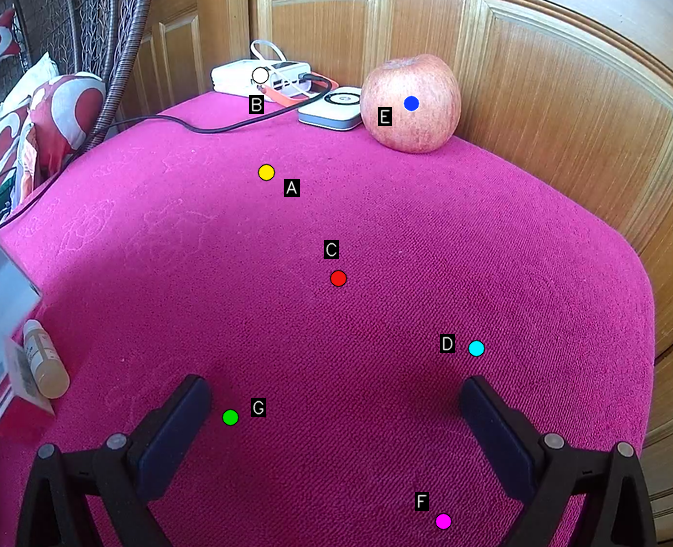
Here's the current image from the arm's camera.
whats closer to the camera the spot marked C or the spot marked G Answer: spot marked G
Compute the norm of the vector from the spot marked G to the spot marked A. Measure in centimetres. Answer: 16.8
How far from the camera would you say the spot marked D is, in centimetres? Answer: 12.0
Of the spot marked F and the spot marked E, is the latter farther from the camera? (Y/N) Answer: Y.
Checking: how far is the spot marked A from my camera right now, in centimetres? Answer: 20.7
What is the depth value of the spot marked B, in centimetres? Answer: 29.1
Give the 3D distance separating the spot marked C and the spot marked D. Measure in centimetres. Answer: 7.3
